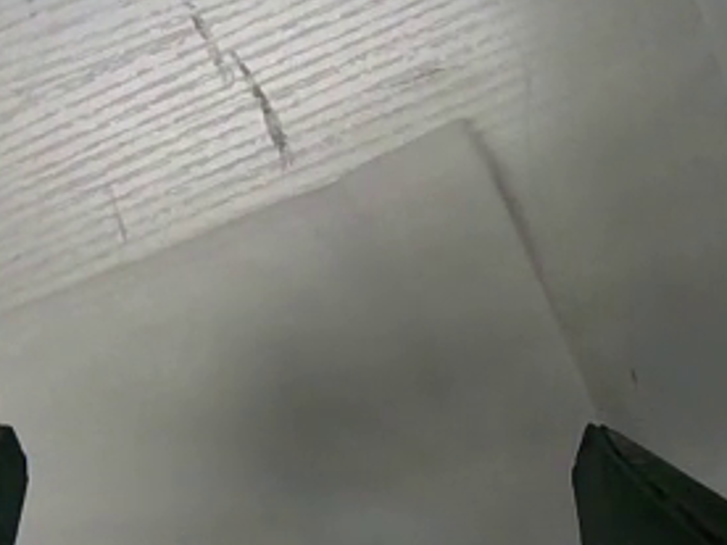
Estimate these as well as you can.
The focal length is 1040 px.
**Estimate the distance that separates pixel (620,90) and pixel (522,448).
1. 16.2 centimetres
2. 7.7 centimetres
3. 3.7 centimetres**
2

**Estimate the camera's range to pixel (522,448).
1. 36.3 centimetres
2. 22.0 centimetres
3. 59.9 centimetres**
2

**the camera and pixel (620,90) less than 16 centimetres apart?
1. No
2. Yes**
1

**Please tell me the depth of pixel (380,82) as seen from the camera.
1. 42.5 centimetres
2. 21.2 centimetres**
2

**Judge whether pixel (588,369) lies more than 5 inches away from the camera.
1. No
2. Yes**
2

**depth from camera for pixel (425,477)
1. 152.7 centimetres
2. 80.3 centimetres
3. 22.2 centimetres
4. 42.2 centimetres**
3

